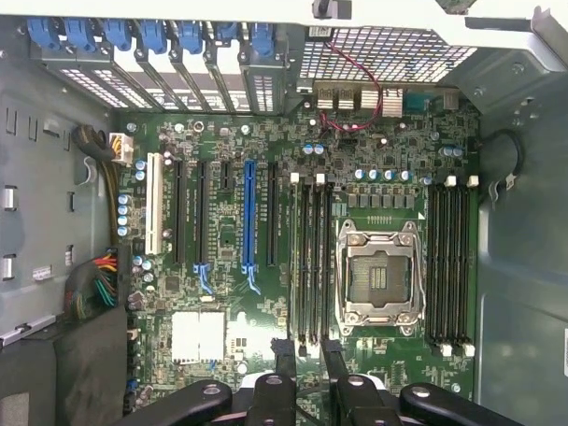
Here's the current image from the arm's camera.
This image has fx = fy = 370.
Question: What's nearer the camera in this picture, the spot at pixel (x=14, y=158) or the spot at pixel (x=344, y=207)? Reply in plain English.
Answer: The spot at pixel (x=14, y=158), I think.

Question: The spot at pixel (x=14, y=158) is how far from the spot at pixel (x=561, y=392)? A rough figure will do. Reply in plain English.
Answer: Best guess: 15 inches.

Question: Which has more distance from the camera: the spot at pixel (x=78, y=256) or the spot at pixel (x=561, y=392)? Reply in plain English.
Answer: The spot at pixel (x=78, y=256), it's more distant.

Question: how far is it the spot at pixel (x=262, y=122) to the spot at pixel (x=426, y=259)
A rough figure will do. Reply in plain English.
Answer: About 8 inches, straight-line.

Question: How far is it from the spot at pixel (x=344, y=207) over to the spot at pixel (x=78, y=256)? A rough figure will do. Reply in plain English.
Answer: Estimated: 9 inches.

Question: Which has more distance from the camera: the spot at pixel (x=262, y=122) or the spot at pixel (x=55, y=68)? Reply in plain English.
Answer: Probably the spot at pixel (x=262, y=122).

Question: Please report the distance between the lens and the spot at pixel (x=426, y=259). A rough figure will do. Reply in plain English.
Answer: Close to 13 inches.

